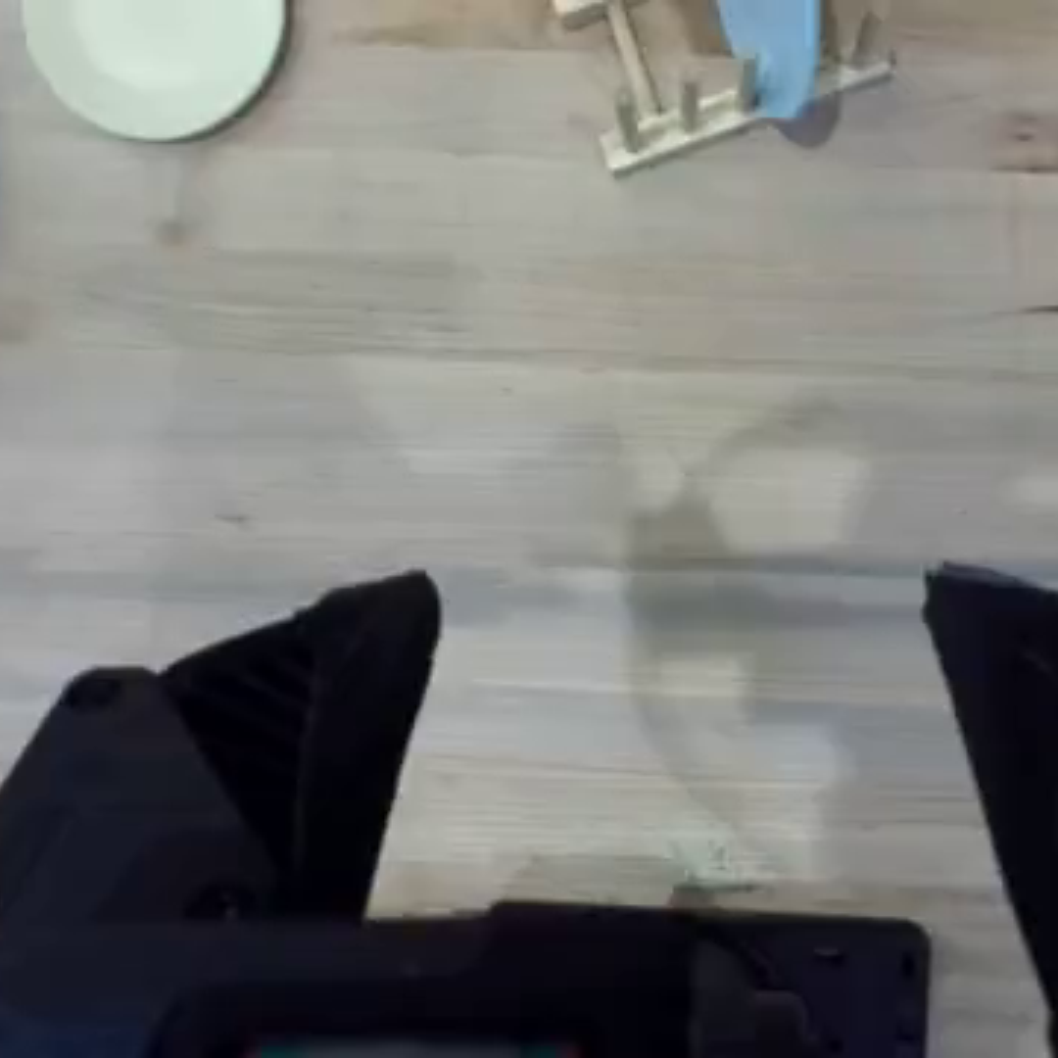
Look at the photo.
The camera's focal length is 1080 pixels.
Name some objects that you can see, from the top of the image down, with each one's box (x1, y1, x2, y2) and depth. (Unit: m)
white plate: [24, 0, 288, 141], 0.470 m
wooden rack: [553, 0, 896, 176], 0.457 m

